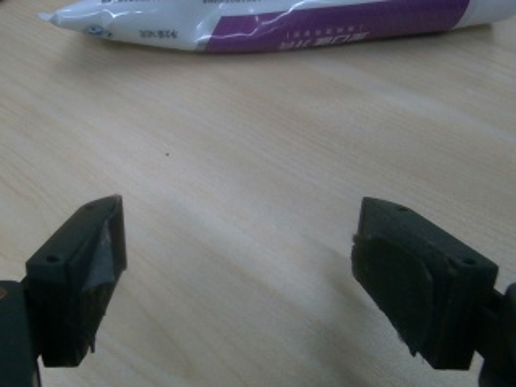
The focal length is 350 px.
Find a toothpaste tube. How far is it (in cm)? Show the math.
Position in the image: (216, 26)
Endpoints: (55, 25), (473, 25)
Apparent size = 473 - 55 = 418 px
True size ≈ 18.1 cm
Depth = focal length * true size / apparent size = 350 * 18.1 / 418 = 15.2 cm
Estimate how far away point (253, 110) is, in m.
0.151
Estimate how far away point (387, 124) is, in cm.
14.0
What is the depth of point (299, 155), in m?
0.139
